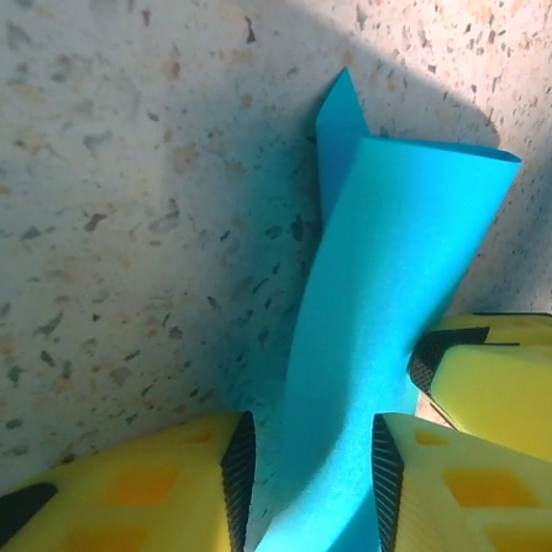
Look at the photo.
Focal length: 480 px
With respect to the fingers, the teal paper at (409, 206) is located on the right.
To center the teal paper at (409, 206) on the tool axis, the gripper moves 19 mm to the right and 38 mm up.
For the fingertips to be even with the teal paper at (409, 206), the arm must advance 23 mm.
